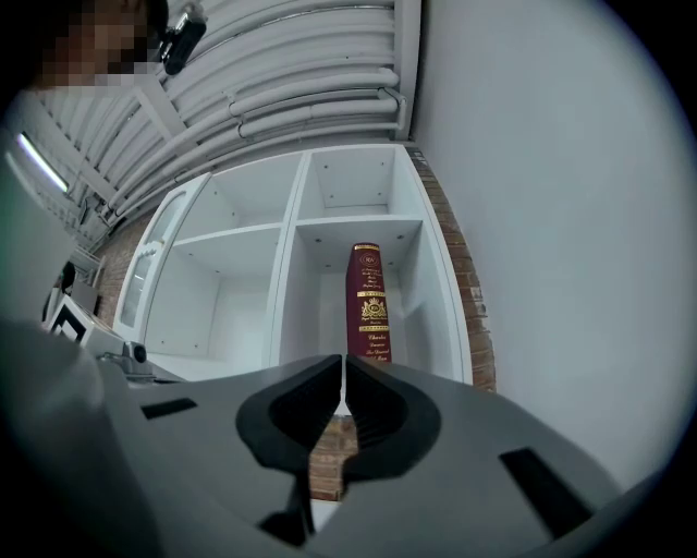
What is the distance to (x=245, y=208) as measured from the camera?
620 mm

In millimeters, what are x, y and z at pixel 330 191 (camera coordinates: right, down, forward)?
(-67, -317, 568)

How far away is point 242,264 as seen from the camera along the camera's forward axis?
458 mm

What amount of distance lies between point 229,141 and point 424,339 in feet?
4.92

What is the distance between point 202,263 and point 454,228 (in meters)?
0.99

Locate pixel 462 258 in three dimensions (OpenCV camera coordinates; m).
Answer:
(0.459, -0.072, 0.586)

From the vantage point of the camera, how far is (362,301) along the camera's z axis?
226 millimetres

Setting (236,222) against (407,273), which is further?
(236,222)

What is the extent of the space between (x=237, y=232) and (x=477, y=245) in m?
0.78

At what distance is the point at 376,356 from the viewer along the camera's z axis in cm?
19.7

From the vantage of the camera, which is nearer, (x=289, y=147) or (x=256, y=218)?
(x=256, y=218)

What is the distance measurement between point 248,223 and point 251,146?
2.504ft

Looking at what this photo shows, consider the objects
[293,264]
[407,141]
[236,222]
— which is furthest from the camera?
[407,141]

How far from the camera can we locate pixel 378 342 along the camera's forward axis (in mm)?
203

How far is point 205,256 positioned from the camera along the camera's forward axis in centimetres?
40.4

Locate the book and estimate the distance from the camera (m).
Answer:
(369, 302), 0.224 m

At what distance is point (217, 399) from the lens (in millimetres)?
43

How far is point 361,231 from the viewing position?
33.3cm
